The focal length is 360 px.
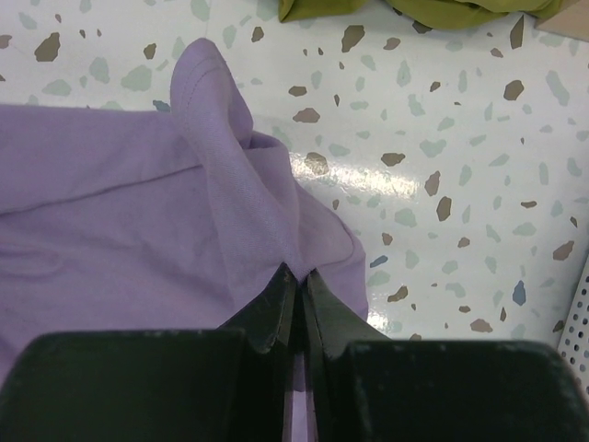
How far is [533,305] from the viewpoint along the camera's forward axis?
0.32 m

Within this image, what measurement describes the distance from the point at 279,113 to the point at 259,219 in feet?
0.52

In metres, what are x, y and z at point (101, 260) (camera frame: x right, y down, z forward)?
(-0.156, 0.026, 0.280)

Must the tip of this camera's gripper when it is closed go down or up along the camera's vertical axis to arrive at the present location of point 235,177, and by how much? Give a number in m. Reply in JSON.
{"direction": "up", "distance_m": 0.039}

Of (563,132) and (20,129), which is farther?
(563,132)

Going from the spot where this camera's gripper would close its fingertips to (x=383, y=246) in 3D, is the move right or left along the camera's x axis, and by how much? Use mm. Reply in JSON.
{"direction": "right", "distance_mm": 69}

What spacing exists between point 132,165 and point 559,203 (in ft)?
1.16

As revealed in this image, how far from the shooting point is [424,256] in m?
0.30

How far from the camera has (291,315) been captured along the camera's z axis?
90 mm

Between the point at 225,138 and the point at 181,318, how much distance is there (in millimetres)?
185

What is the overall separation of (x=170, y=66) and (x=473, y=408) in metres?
0.30

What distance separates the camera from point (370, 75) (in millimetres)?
286

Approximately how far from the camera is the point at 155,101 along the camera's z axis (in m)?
0.28

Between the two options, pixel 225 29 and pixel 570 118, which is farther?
pixel 570 118

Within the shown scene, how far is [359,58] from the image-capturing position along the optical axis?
0.933 feet

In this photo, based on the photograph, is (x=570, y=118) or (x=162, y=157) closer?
(x=162, y=157)

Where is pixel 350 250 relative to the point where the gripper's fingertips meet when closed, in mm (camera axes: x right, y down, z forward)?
(39, 0, 136)

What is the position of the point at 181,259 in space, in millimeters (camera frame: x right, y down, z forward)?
(-94, 25, 283)

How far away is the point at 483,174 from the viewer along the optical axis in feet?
0.99

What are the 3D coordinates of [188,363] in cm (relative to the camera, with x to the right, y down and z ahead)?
(-1.0, 1.2, 3.2)

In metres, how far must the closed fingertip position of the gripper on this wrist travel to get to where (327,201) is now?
0.15

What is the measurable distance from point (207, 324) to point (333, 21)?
0.26m

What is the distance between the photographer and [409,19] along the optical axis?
0.933 ft

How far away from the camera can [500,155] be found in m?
0.30

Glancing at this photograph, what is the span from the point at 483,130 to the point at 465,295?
0.14 metres
